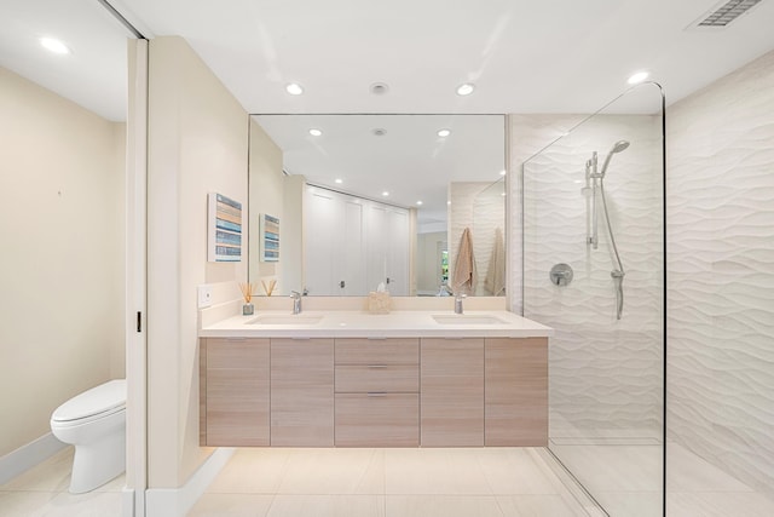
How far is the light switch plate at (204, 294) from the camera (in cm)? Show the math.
Edges: (204, 284), (204, 308)
True span ≈ 12.7 cm
Span in pixels = 308 − 284 = 24 px
Focal length ≈ 320 px
Depth = focal length × true span ÷ span in pixels = 320 × 12.7 ÷ 24 = 169.3 cm
